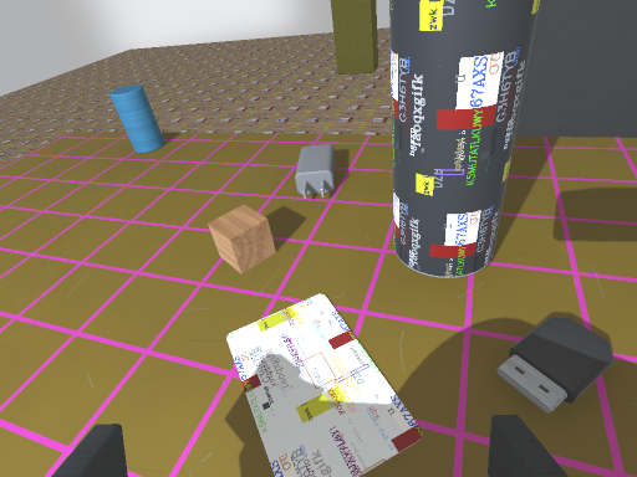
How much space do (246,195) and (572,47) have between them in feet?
3.965

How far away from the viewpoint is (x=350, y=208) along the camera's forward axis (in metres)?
0.266

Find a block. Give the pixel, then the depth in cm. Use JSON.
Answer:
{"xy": [243, 237], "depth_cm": 21.6}

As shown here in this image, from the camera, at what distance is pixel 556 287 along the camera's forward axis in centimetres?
18.7

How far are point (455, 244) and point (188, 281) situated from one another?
0.493 feet

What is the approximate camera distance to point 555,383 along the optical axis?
142mm

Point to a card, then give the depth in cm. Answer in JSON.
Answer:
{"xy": [319, 394], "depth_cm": 15.8}

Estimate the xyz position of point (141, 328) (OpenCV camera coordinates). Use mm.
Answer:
(-93, 47, 202)

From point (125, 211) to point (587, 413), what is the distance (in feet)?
1.024

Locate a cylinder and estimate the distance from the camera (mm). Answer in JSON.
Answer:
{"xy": [137, 118], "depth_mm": 378}

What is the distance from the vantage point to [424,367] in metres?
0.162

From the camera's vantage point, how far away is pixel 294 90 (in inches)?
107.98

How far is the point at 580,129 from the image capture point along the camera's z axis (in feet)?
3.941

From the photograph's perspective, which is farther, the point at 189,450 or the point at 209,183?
the point at 209,183

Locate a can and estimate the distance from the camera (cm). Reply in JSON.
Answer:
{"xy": [454, 126], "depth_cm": 14.8}

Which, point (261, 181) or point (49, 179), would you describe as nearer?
point (261, 181)

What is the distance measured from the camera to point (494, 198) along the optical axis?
0.565 ft

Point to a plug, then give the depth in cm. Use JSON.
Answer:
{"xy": [556, 363], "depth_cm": 14.6}

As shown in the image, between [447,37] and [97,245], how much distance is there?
25.5 cm

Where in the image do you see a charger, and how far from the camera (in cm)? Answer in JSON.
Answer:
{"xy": [316, 170], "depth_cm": 27.7}

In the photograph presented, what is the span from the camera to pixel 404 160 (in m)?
0.171

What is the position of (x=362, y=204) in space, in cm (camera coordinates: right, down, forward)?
(3.1, -2.4, 26.8)

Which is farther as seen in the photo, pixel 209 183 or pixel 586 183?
pixel 209 183
